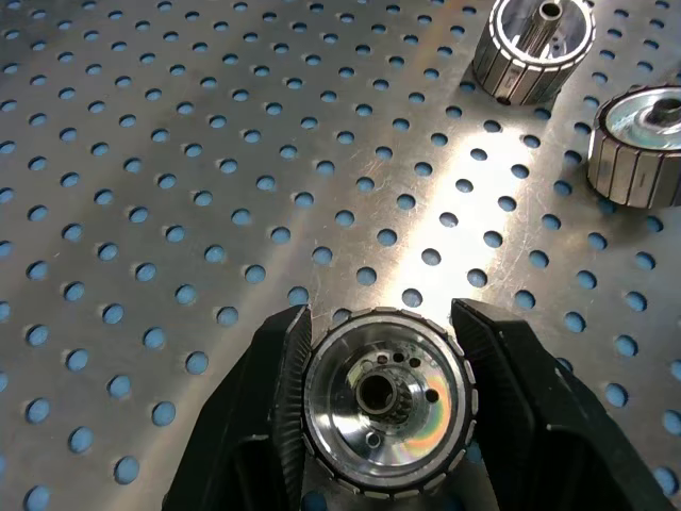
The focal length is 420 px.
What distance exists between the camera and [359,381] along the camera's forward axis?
3.68 inches

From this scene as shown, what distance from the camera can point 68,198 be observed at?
0.157 metres

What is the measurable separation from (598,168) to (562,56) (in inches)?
1.83

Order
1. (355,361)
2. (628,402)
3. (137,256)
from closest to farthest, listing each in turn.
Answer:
1. (355,361)
2. (628,402)
3. (137,256)

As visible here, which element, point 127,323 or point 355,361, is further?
point 127,323

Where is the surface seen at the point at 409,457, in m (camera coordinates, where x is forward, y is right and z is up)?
(0.086, 0.015, -0.041)

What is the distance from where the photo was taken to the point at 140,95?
18.0 cm

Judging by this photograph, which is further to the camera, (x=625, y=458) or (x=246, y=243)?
(x=246, y=243)

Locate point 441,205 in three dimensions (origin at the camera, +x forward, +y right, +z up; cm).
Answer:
(15.3, 3.7, 2.0)

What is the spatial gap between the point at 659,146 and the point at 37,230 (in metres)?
0.214

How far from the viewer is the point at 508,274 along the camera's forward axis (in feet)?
0.461

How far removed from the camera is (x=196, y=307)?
0.138m

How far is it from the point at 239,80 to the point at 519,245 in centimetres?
13.5

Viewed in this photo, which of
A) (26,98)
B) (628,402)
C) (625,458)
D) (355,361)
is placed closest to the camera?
(625,458)

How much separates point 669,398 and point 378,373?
94 mm

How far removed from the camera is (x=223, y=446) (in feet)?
0.204

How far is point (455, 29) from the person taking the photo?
197 mm

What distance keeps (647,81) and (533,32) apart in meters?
0.066

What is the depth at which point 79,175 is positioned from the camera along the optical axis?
0.531 feet

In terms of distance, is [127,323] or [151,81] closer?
[127,323]

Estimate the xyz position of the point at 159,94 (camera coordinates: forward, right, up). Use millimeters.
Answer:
(183, -79, 73)

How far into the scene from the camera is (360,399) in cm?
9.1

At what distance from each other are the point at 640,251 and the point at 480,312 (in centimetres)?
8.7
